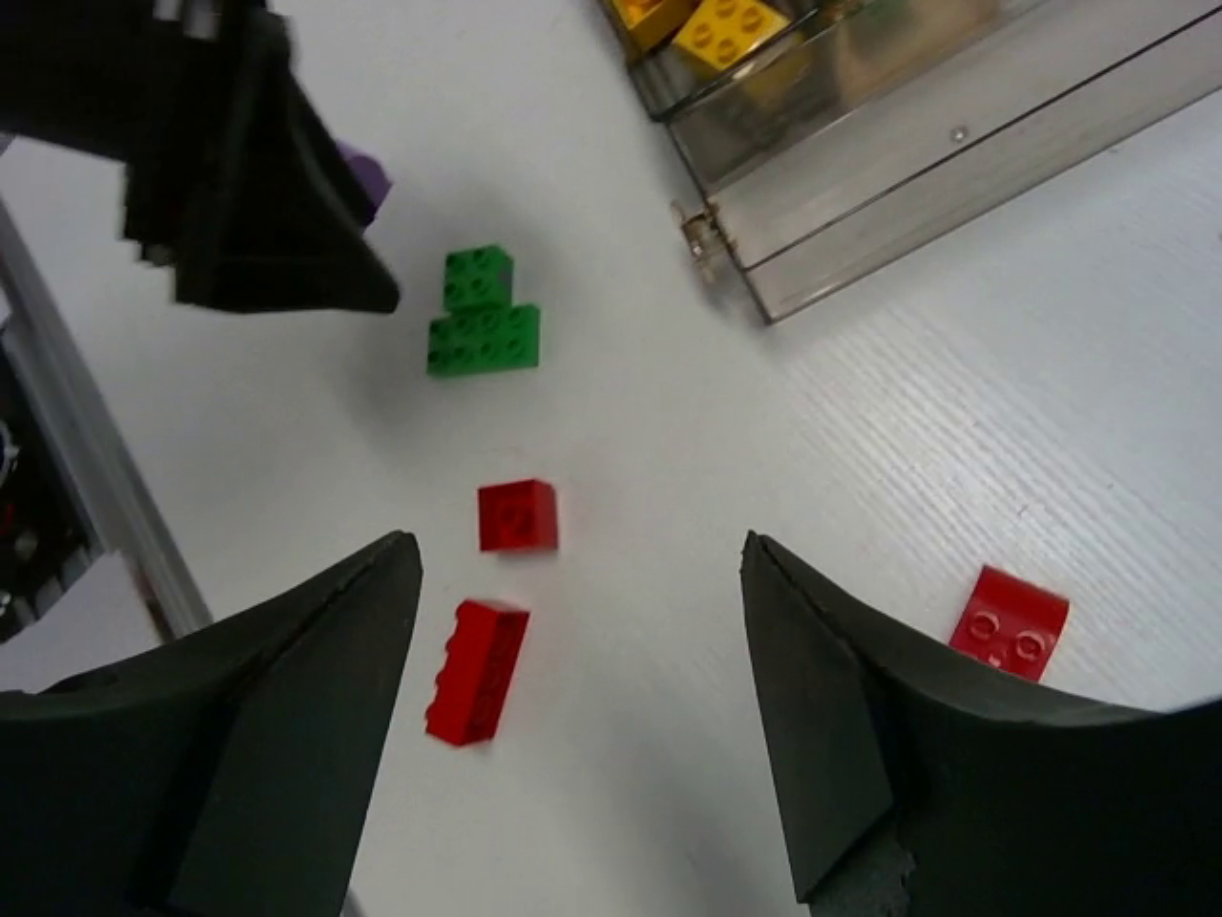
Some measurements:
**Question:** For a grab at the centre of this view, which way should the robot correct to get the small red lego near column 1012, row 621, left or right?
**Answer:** right

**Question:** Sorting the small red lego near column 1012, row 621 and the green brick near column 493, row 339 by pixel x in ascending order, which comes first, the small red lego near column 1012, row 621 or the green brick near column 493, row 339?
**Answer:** the green brick

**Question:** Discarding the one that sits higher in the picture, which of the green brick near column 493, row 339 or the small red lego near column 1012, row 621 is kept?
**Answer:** the small red lego

